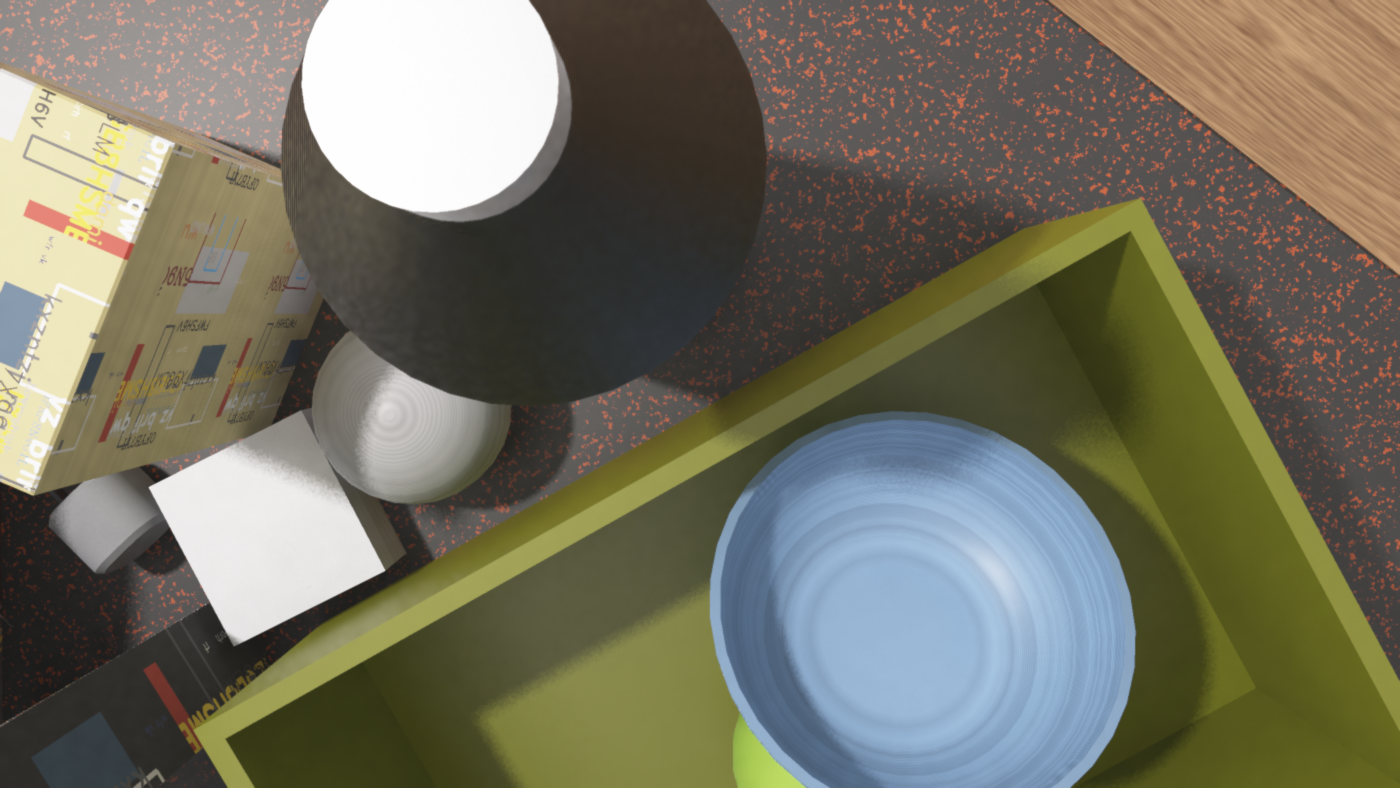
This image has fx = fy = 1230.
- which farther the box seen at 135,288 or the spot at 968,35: The spot at 968,35
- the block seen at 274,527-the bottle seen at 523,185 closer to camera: The bottle
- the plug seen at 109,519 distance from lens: 427mm
